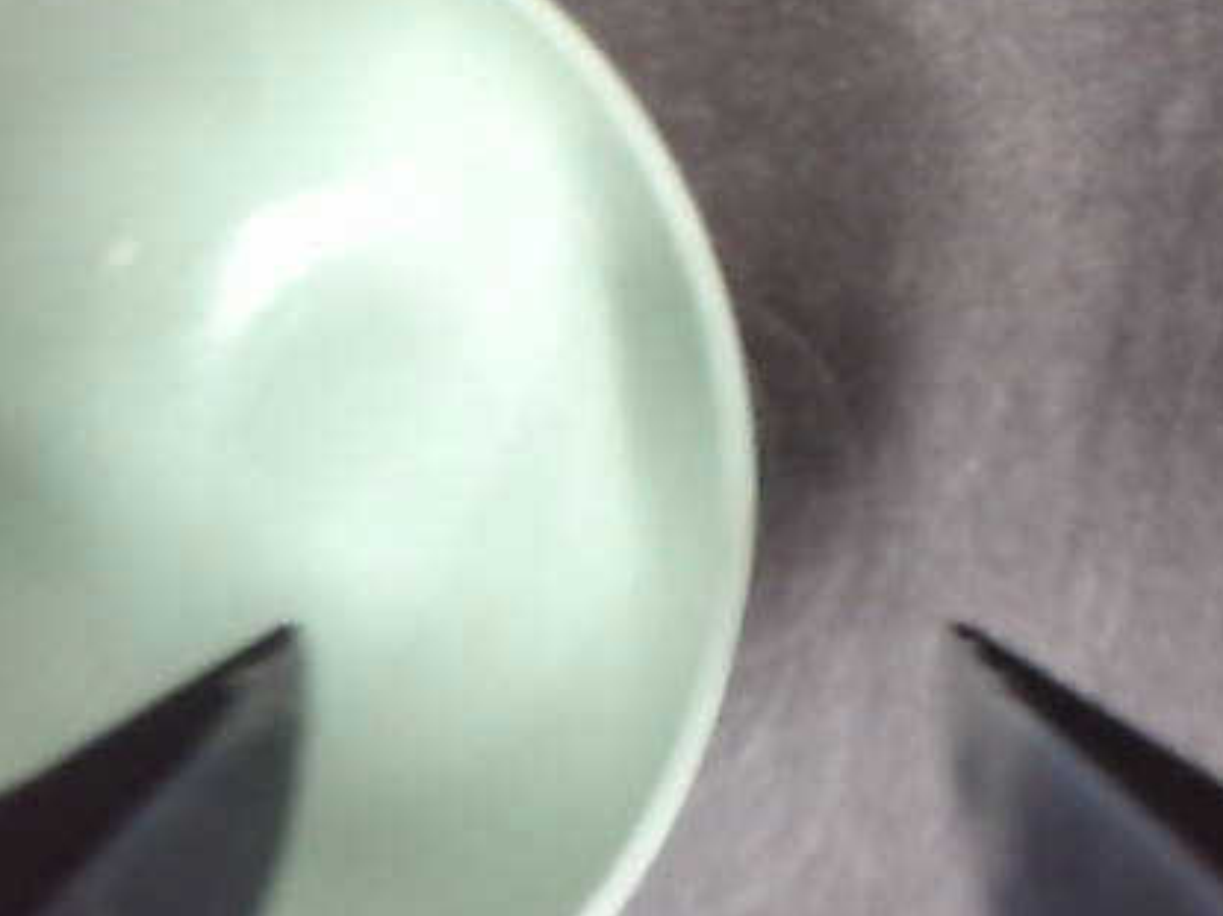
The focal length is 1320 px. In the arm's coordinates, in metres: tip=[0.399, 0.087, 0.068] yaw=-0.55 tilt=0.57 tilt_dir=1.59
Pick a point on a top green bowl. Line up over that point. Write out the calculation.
Top green bowl: pixel (228, 272)
Where the gripper would land: (693, 641)
Offset right in the image: about -0.073 m
Offset up in the image: about 0.050 m
Image right, in the arm's axes = (cos(yaw), sin(yaw)) = (cos(-0.55), sin(-0.55)) = (0.853, -0.523)
Image up, in the arm's axes = (-sin(yaw), cos(yaw)) = (0.523, 0.853)
Move = offset right * image right + offset up * image up = -0.073 * (0.853, -0.523) + 0.050 * (0.523, 0.853) = (-0.036, 0.081) m
New position = tip + move = (0.399, 0.087) + (-0.036, 0.081) = (0.363, 0.168) m
Distance to move = sqrt((-0.036)^2 + 0.081^2) = 0.089 m
Already lined up (within 0.02 m)? 0.089 >= 0.02, so no
